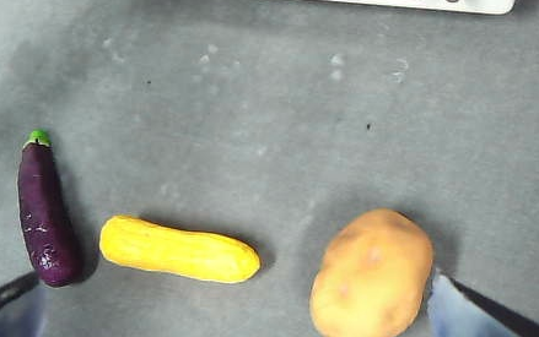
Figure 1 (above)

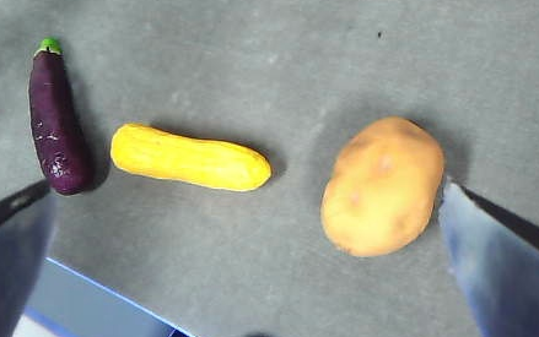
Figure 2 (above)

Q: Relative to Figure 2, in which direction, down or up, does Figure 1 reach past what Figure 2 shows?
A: up
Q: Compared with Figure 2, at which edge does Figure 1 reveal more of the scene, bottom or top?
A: top
